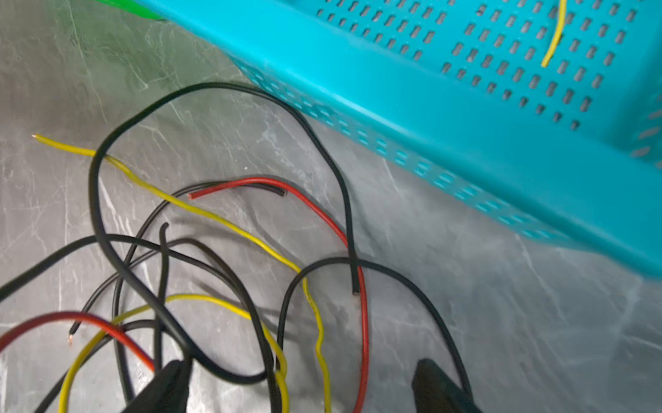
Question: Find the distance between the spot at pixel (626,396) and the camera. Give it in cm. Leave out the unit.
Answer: 13.6

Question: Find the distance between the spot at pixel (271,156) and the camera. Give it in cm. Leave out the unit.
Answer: 17.8

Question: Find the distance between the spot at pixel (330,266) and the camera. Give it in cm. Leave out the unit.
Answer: 15.8

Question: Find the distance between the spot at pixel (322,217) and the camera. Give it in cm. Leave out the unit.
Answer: 16.3

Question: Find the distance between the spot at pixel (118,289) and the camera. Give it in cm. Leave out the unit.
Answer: 16.1

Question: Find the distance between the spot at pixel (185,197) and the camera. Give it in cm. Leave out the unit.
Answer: 17.4

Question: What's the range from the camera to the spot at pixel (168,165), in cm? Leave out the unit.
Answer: 18.1

